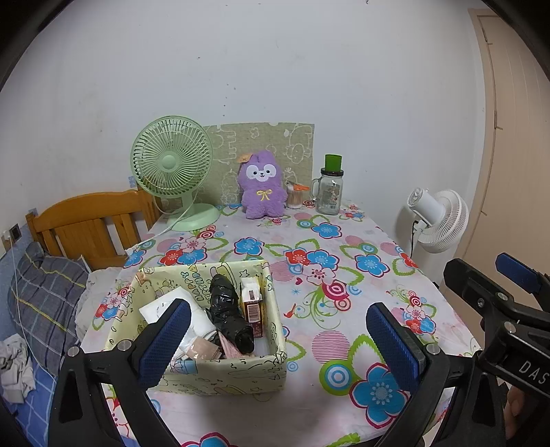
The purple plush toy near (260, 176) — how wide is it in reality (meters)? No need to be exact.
0.12
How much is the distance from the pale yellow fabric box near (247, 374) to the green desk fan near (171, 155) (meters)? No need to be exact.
0.47
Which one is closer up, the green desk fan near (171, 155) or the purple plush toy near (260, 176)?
green desk fan
